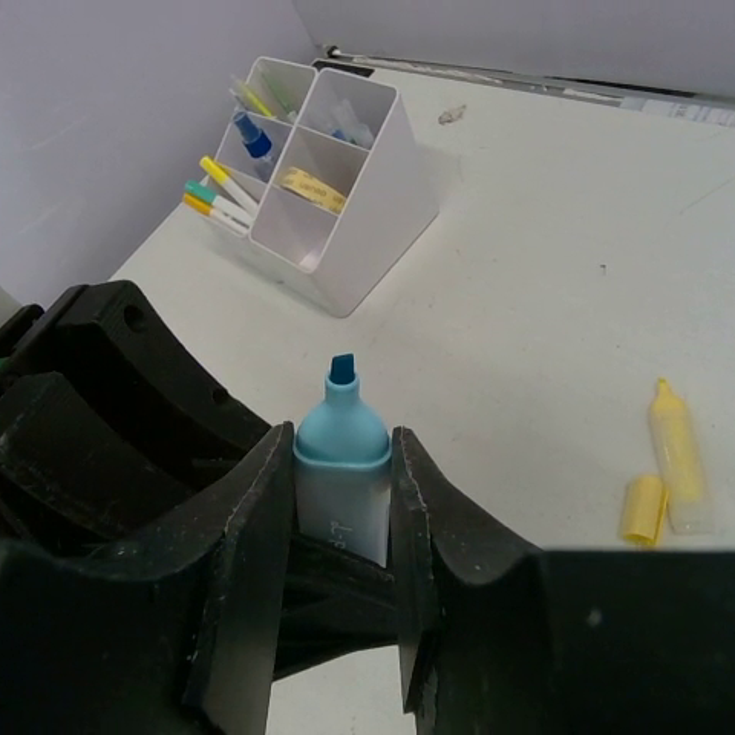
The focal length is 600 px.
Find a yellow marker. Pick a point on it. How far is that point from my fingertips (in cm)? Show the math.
Where the fingertips would meet: pixel (344, 443), depth ≈ 14.9 cm
Yellow marker: pixel (691, 512), depth ≈ 35.2 cm
Ahead = object depth − fingertip depth = 35.2 − 14.9 = 20.3 cm
Right of the fingertips ≈ 19.7 cm
Down from the fingertips ≈ 6.4 cm
Straight-line distance = √(ahead² + right² + down²) = √(20.3² + 19.7² + 6.4²) = 29.0 cm
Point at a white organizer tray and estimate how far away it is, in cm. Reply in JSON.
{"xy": [329, 256], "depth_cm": 48.7}
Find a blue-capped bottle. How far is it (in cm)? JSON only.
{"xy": [343, 450], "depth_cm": 13.3}
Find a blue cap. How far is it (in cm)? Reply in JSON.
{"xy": [258, 144], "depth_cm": 54.6}
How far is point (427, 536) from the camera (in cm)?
8.2
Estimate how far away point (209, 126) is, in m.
0.774
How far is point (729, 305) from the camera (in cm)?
41.7
